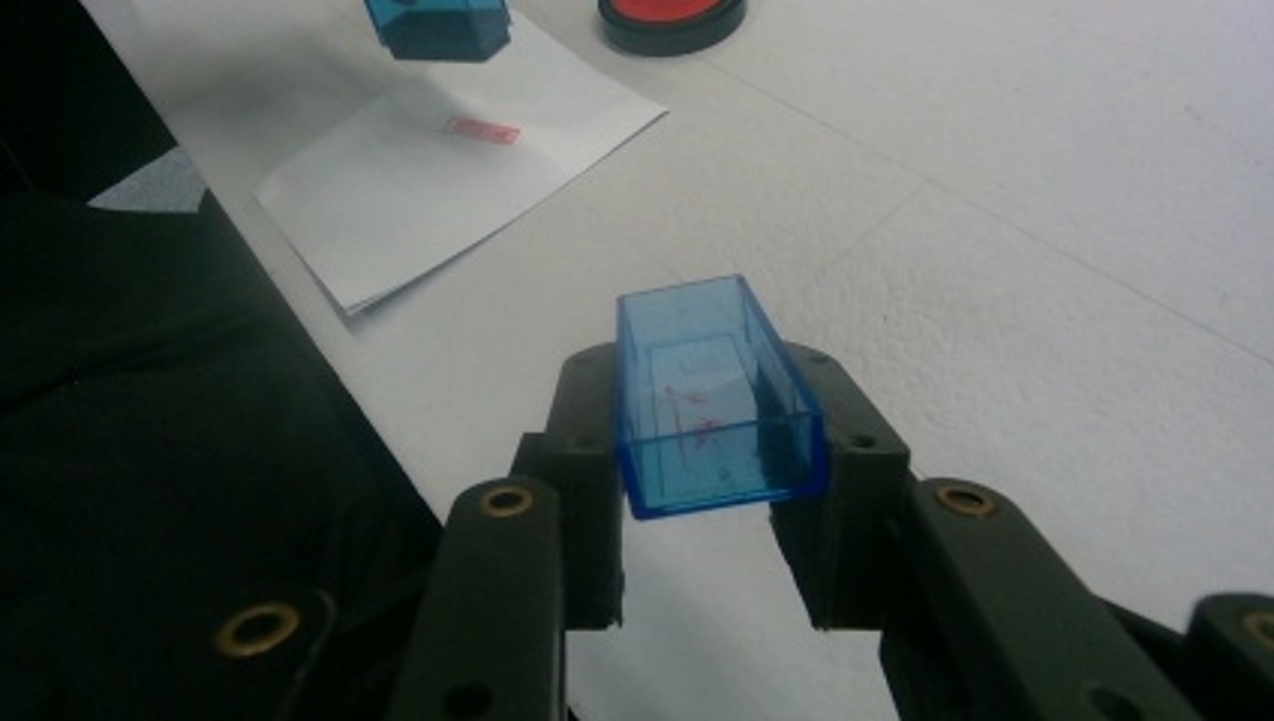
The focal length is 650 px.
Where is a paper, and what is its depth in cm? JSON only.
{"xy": [461, 148], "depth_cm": 27.7}
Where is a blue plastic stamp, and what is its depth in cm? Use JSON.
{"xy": [719, 443], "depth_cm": 7.8}
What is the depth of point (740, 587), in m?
0.171
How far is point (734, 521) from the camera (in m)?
0.180
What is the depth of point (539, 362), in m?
0.216
